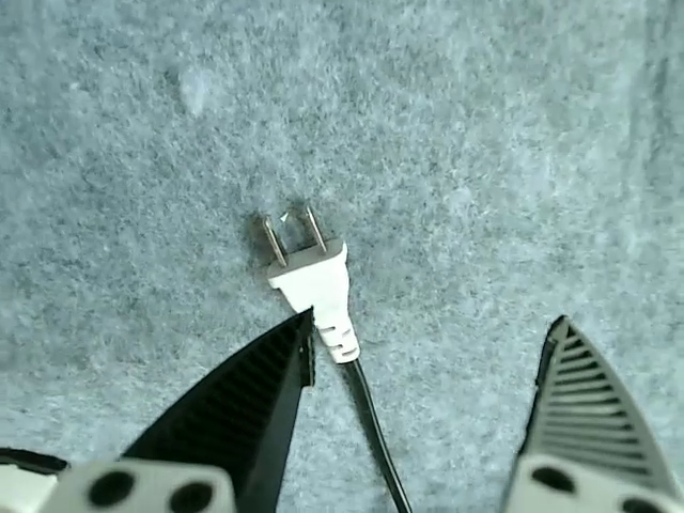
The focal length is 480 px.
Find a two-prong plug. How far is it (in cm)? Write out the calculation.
Pixel: (312, 275)
Edge pixels: (281, 291), (349, 282)
Span in the image = sqrt((349 - 281)**2 + (291 - 282)**2) = 69 px
Real span ~ 2.0 cm
Distance = focal length * real span / span in the image = 480 * 2.0 / 69 = 13.9 cm
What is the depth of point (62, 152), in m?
0.135
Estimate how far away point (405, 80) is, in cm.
12.5
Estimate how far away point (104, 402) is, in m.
0.175
